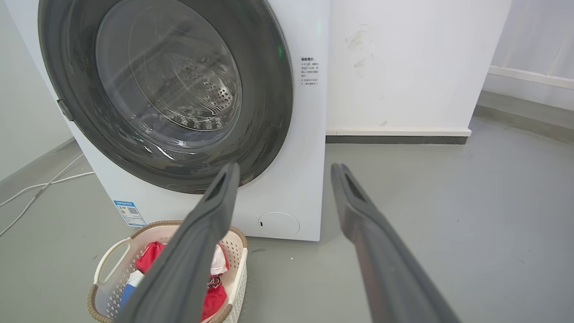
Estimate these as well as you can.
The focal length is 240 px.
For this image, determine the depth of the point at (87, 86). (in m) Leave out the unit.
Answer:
0.458
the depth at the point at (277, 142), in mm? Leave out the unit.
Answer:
443
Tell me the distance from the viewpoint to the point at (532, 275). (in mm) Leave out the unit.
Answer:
597
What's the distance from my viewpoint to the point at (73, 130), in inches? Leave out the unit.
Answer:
21.0
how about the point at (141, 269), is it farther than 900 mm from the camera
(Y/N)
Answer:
N.
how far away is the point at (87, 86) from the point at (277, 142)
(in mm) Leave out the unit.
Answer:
410
